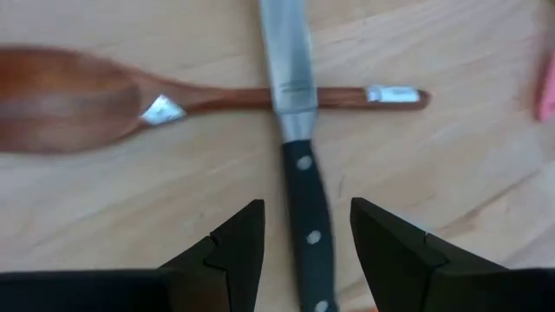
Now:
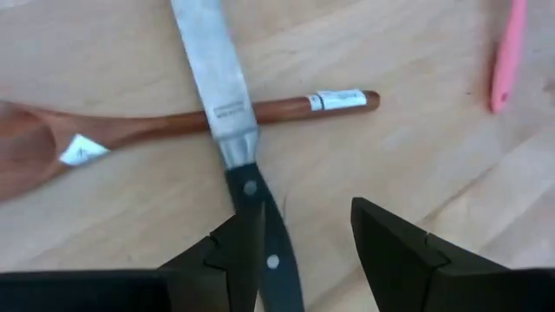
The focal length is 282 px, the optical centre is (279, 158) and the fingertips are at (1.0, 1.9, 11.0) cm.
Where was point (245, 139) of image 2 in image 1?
[303, 117]
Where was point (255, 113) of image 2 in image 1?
[315, 96]
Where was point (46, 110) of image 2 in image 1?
[135, 70]
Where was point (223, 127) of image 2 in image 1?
[287, 103]
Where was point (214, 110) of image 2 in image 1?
[279, 85]
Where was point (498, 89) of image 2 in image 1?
[546, 99]
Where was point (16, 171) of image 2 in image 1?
[102, 123]
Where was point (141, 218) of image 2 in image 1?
[208, 181]
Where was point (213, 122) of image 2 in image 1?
[279, 97]
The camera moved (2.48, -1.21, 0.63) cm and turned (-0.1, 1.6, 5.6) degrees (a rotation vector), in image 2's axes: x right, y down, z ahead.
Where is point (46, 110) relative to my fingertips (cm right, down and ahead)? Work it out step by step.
Match in image 1: (135, 70)
Lens distortion: small
Corrected for the turn = (135, 70) rotated by (0.1, -1.6, -5.6) degrees = (117, 83)
Shift in x = 117 - 46 = 71 px
Pixels from centre = 117 - 279 = -162 px
Depth = (focal length × move right - pixels from centre × move ahead) / shift = (282 × 2.48 - (-162) × 0.63) / 71 = (699.36 - (-102.06)) / 71 = 801.42 / 71 = 11.3 cm
Right of the camera ≈ -9.5 cm
Down from the camera ≈ -2.0 cm
From the fingertips = (right, down, depth) - fingertips = (-9.5, -2.0, 11.3) - (1.0, 1.9, 11.0) = (-10.5, -3.9, 0.3) cm
Is that point where the fingertips would close? no
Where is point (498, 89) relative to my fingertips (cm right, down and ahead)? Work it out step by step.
Match in image 1: (546, 99)
Lens distortion: small
Corrected for the turn = (546, 99) rotated by (0.1, -1.6, -5.6) degrees = (525, 75)
Shift in x = 525 - 498 = 27 px
Pixels from centre = 525 - 279 = 246 px
Depth = (focal length × move right - pixels from centre × move ahead) / shift = (282 × 2.48 - 246 × 0.63) / 27 = (699.36 - 154.98) / 27 = 544.38 / 27 = 20.2 cm
Right of the camera ≈ 15.9 cm
Down from the camera ≈ -5.0 cm
From the fingertips = (right, down, depth) - fingertips = (15.9, -5.0, 20.2) - (1.0, 1.9, 11.0) = (14.9, -6.9, 9.2) cm
Is that point where the fingertips would close? no
